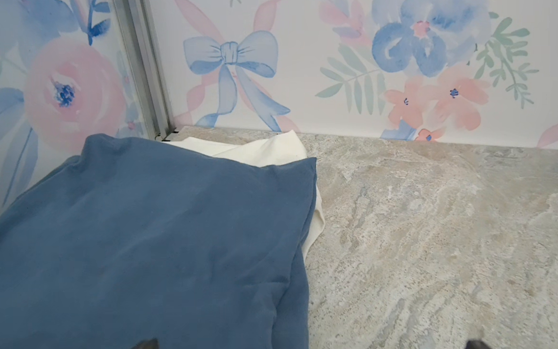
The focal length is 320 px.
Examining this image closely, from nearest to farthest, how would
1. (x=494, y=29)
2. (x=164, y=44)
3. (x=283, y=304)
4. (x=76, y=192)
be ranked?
(x=283, y=304)
(x=76, y=192)
(x=494, y=29)
(x=164, y=44)

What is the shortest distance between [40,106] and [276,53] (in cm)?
28.2

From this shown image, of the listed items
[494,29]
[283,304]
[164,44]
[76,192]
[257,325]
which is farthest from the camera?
[164,44]

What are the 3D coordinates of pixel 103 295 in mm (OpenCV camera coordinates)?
(-109, 72, 219)

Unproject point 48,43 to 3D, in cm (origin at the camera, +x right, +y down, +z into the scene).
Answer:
(-23.8, -12.8, 36.3)

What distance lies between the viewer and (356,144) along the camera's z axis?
17.31 inches

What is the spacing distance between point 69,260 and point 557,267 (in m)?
0.384

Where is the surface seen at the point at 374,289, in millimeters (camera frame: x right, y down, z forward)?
(76, 85, 250)

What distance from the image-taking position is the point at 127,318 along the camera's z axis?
8.15 inches

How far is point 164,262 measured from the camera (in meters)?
0.236

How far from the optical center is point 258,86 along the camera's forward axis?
49.4cm

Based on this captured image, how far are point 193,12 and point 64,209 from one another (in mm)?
302

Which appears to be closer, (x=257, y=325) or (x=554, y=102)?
(x=257, y=325)

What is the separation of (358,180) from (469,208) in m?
0.120

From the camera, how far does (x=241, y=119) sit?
52.4 centimetres

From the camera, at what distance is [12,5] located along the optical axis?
0.325 metres

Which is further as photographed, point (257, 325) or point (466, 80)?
point (466, 80)

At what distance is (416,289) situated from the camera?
247 mm

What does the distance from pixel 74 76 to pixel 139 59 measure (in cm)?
10.5

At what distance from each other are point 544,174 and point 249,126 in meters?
0.411

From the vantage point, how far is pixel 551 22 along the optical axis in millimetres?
373

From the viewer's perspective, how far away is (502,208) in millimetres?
315

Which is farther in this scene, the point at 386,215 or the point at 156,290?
the point at 386,215
